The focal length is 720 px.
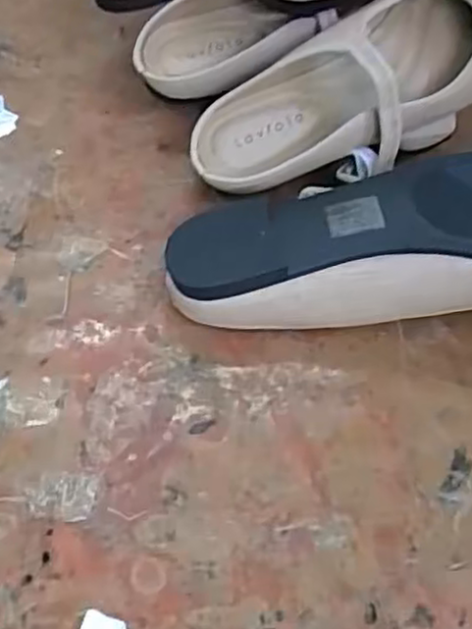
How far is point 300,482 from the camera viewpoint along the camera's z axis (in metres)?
0.353

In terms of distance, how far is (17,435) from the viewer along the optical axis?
357 mm

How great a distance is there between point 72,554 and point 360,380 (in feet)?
0.544

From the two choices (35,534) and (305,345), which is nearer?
(35,534)

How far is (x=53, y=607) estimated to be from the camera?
1.043 ft

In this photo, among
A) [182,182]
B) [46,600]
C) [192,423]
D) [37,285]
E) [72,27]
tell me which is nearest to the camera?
[46,600]

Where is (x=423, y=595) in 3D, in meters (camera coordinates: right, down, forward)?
(0.082, 0.122, 0.331)

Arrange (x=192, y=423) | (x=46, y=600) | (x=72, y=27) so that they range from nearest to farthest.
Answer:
1. (x=46, y=600)
2. (x=192, y=423)
3. (x=72, y=27)

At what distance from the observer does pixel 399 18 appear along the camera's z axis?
425 mm

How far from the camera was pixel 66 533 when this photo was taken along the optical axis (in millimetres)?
333

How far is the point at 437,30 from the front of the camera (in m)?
0.427

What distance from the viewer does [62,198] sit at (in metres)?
0.438

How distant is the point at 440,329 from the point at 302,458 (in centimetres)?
10.9

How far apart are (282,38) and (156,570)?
302 millimetres

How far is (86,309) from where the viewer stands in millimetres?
399

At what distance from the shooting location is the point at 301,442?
36.5 cm

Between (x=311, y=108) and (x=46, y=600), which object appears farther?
(x=311, y=108)

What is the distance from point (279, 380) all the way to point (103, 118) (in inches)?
8.75

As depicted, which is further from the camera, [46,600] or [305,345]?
[305,345]

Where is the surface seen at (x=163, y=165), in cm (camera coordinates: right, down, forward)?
(-4.7, -9.6, 45.6)

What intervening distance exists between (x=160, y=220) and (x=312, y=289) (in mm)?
114

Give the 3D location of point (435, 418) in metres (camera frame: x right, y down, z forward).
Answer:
(0.101, 0.052, 0.377)

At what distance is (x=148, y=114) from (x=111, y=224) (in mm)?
97
